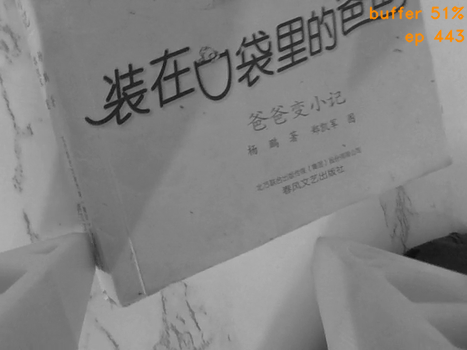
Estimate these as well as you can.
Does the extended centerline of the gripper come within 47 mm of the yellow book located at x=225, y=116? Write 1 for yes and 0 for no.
1
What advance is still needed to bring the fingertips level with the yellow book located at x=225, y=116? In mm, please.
27
